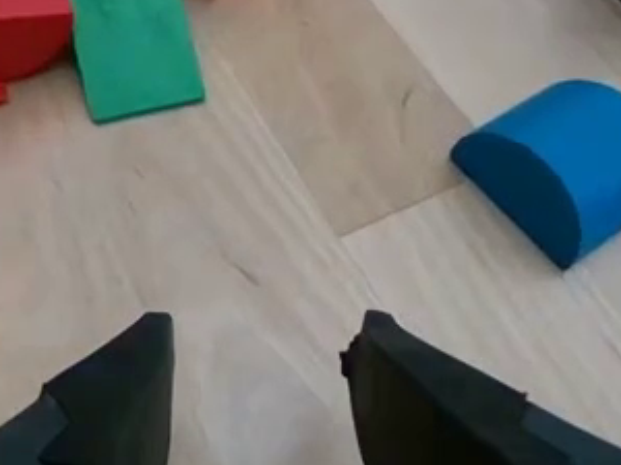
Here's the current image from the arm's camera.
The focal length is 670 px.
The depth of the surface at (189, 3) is 18.9 centimeters.
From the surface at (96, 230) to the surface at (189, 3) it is 7.8 centimeters.
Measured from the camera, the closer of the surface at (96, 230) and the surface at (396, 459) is the surface at (396, 459).
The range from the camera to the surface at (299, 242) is 15.7 centimeters.
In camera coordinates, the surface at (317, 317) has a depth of 14.9 centimeters.
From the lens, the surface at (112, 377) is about 7.6 centimeters away.
